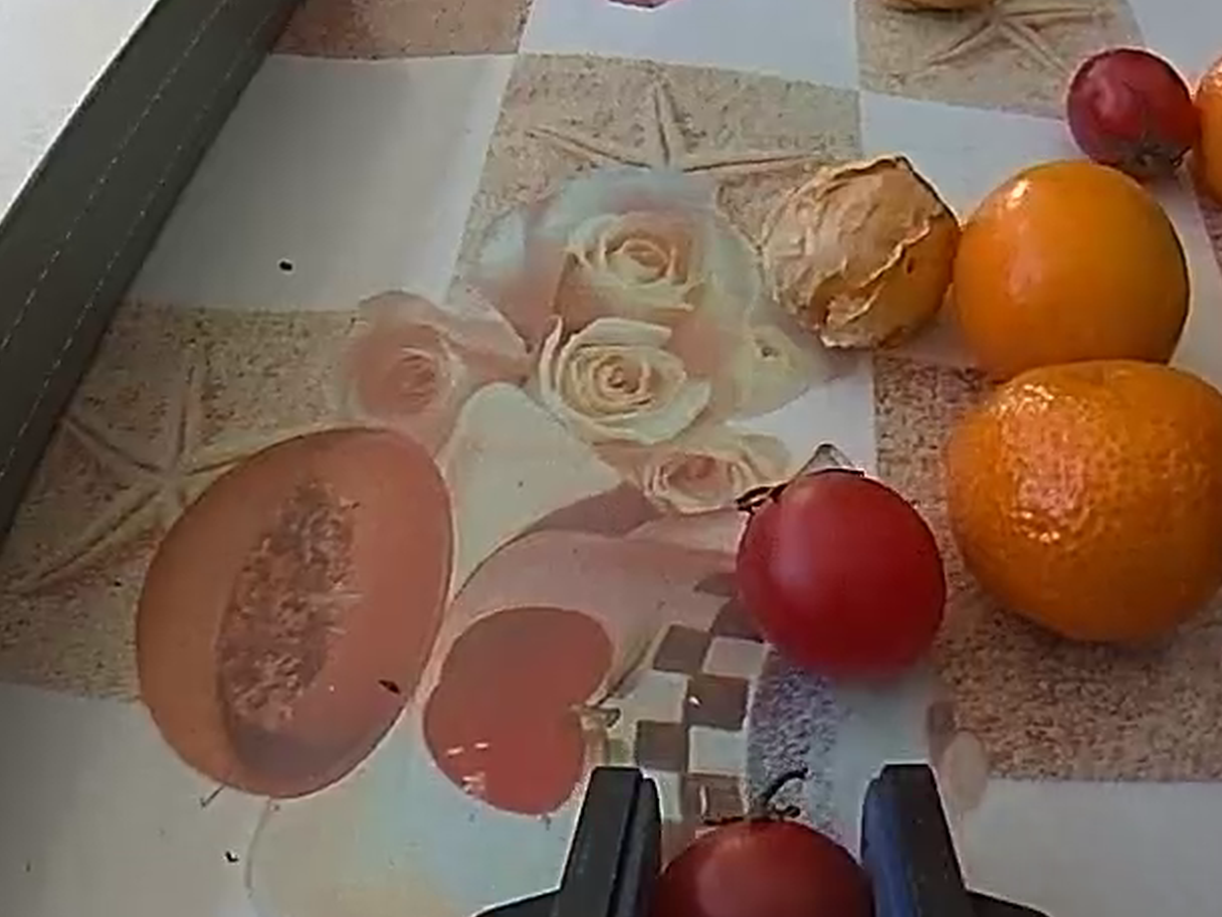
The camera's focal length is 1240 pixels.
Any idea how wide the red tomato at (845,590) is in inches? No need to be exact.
1 in
